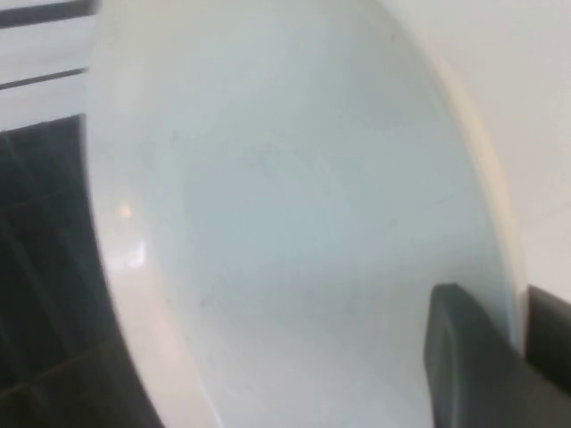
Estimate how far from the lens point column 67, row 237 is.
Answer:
It's 41.0 cm away.
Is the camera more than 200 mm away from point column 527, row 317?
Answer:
Nope.
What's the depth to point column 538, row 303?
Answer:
Its depth is about 10.3 cm.
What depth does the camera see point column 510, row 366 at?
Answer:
8.0 cm.
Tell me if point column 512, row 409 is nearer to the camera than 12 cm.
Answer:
Yep.
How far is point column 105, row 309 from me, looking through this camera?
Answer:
It's about 38.1 cm away.
